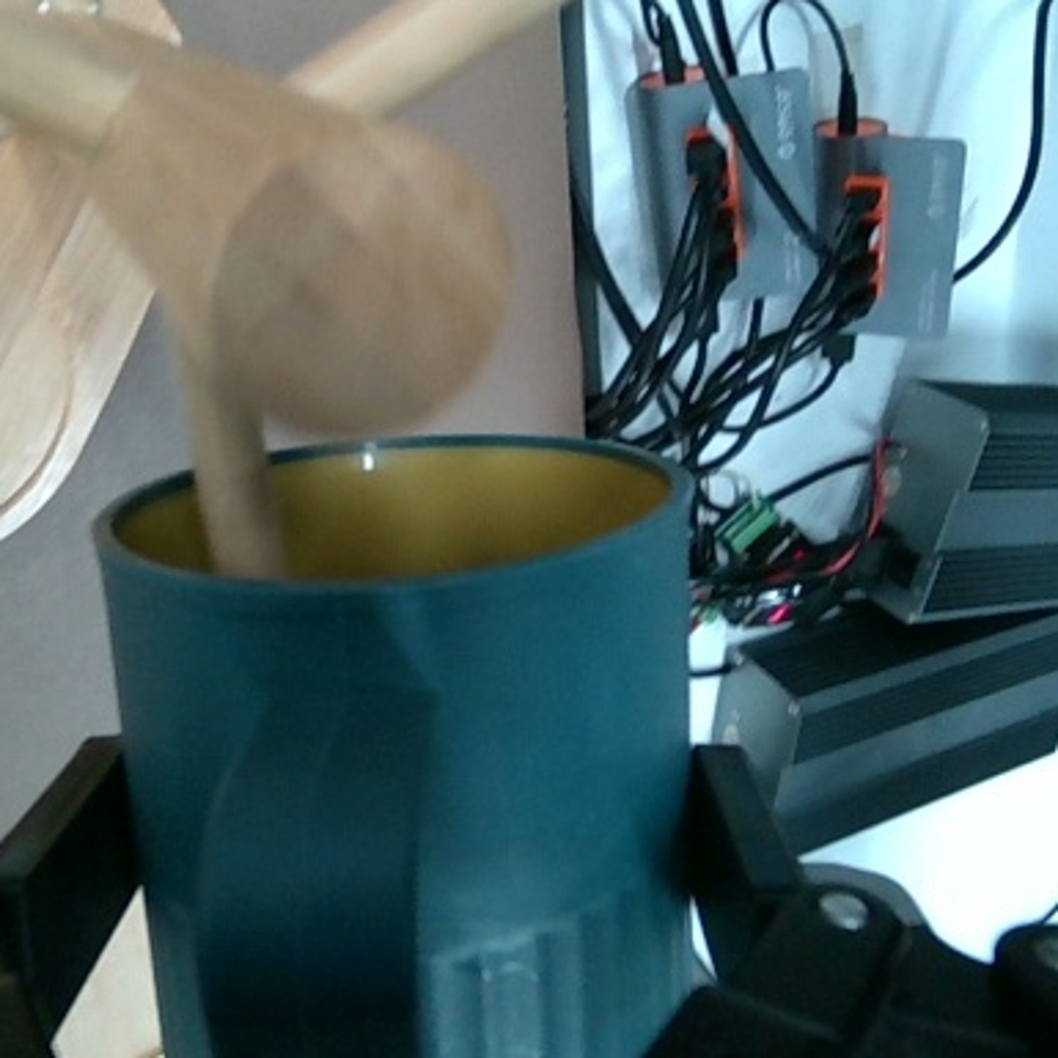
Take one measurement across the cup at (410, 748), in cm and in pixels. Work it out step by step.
Actual size ≈ 7.0 cm
Endpoints: (126, 751), (686, 747)
Apparent size = √((686 − 126)² + (751 − 747)²) = 560 px
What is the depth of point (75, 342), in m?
0.346
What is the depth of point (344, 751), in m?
0.104
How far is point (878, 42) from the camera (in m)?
0.473
